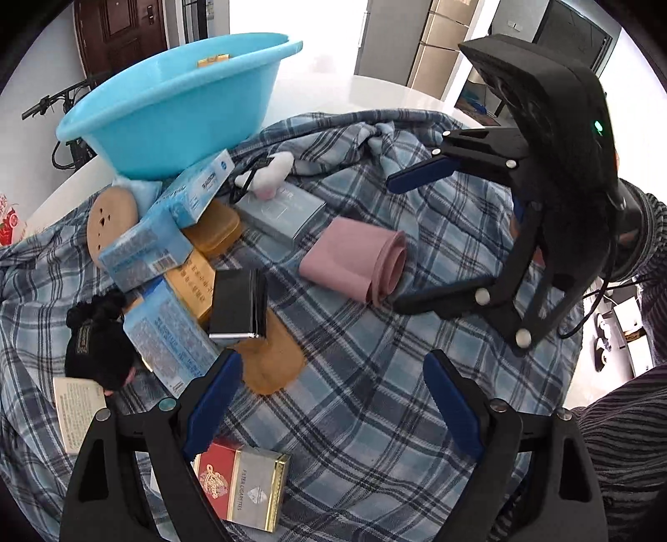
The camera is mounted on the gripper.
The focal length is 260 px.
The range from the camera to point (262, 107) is 23 centimeters.
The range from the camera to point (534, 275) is 23 centimeters.
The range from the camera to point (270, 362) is 15 centimeters.
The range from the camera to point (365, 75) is 145 centimeters.
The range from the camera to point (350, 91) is 37 centimeters.
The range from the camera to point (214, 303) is 13 centimeters.
